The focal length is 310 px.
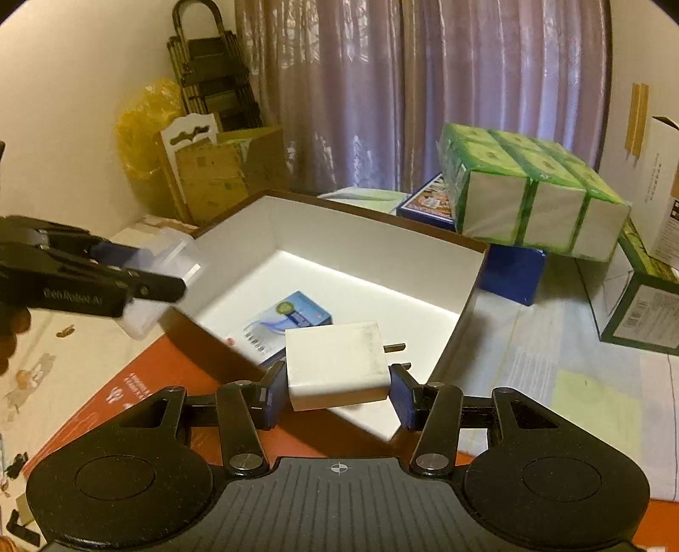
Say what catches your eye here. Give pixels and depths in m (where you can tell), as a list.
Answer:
- blue packet [289, 323]
- white charger [338, 365]: 0.133 m

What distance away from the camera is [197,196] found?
115.2cm

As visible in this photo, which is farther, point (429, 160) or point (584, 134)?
point (429, 160)

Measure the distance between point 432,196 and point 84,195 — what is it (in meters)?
1.494

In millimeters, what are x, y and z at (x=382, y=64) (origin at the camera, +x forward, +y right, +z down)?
(1135, 196, -1008)

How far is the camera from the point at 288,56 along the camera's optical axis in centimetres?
126.1

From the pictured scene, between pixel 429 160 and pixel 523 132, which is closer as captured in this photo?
pixel 523 132

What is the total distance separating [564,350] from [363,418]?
27.6 centimetres

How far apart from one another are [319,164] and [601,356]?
5.239 ft

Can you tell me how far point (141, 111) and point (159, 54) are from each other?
41.4 cm

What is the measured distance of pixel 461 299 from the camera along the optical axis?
377 millimetres

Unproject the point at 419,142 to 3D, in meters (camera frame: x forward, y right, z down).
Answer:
(1.246, 0.355, -0.650)

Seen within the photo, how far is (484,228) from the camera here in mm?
354

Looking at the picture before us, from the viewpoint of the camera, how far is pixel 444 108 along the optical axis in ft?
3.695

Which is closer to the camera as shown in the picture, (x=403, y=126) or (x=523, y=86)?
(x=523, y=86)

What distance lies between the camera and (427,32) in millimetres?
923

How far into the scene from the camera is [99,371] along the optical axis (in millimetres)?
376

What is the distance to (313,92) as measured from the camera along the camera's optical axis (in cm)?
134.8
